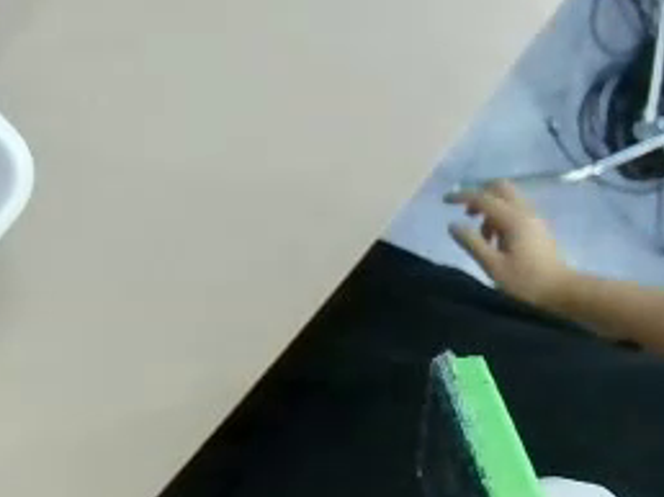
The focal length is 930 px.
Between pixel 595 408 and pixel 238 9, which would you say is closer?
pixel 595 408

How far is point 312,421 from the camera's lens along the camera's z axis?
25.98 inches

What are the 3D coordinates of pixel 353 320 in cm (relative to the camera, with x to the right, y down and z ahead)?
(1.8, 5.5, 71.3)

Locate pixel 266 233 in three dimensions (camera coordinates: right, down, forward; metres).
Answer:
(-0.043, -0.010, 0.614)

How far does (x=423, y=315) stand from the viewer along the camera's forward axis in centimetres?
68.7

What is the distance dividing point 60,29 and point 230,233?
17.0cm

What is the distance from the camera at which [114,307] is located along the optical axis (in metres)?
0.56

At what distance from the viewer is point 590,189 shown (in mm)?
2070

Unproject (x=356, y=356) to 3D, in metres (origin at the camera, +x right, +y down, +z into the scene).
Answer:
(0.019, 0.078, 0.679)

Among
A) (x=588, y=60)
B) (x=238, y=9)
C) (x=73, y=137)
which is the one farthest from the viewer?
(x=588, y=60)

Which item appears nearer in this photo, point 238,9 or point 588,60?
point 238,9

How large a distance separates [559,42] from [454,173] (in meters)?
0.43

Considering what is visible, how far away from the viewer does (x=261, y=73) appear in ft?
1.97

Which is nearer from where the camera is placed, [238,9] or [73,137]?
[73,137]

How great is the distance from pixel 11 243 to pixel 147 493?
0.19m

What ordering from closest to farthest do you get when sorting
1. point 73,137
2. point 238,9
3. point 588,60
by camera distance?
1. point 73,137
2. point 238,9
3. point 588,60

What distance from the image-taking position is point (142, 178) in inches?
21.99

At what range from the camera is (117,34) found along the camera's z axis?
0.54 metres

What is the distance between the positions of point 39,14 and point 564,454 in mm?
397

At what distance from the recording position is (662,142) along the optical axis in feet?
6.38

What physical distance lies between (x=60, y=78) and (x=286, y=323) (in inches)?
8.87

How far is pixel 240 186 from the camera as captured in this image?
0.60 metres

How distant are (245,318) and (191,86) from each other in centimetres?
15.5
